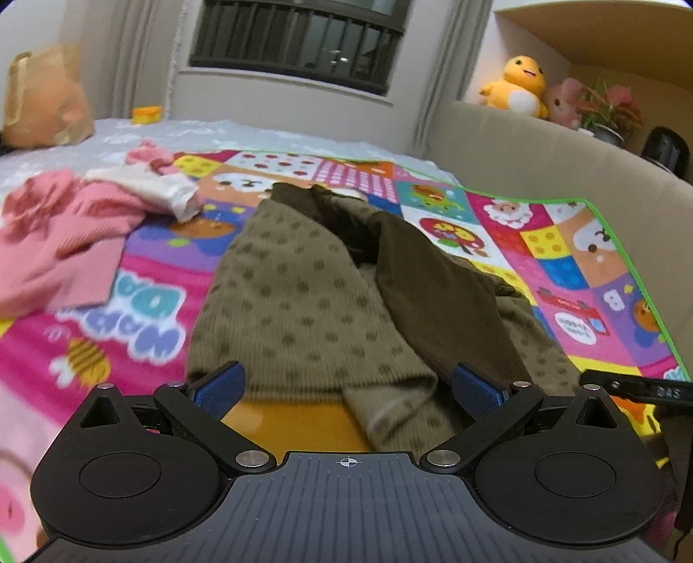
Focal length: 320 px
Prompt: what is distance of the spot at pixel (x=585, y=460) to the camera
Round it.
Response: Around 5 centimeters

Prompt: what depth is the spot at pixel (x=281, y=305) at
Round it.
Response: Around 26 centimeters

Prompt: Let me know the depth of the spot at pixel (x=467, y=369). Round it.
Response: Around 13 centimeters

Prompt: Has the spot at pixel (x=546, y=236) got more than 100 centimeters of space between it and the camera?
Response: No

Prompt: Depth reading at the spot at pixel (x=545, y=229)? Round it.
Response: Around 65 centimeters

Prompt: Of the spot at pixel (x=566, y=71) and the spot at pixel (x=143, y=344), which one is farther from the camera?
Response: The spot at pixel (x=566, y=71)

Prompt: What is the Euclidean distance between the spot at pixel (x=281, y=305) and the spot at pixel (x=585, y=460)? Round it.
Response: Around 24 centimeters

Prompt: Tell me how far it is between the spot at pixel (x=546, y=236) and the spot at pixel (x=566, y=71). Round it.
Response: Around 134 centimeters

